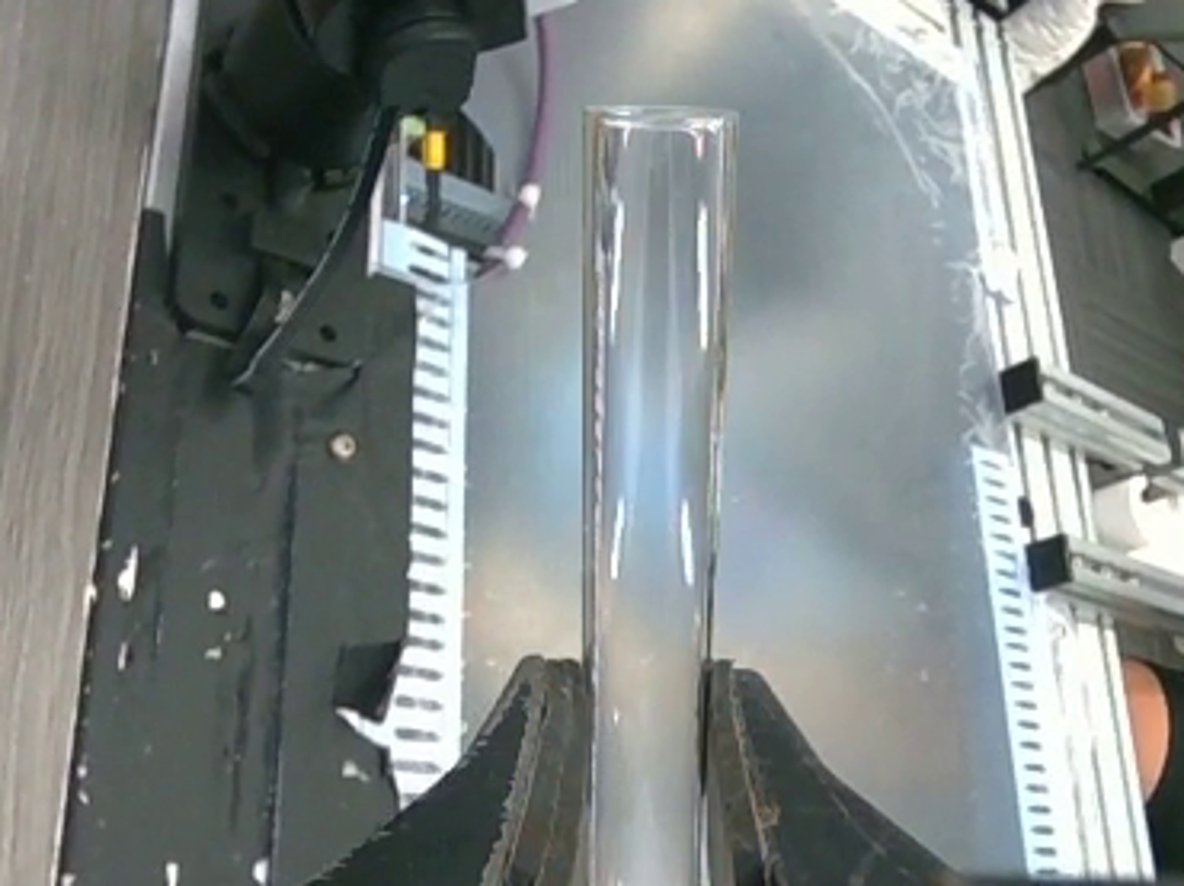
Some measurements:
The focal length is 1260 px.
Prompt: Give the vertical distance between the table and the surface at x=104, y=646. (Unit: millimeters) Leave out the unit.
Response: 0

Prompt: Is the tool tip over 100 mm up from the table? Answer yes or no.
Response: yes

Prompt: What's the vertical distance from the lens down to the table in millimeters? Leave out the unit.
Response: 385

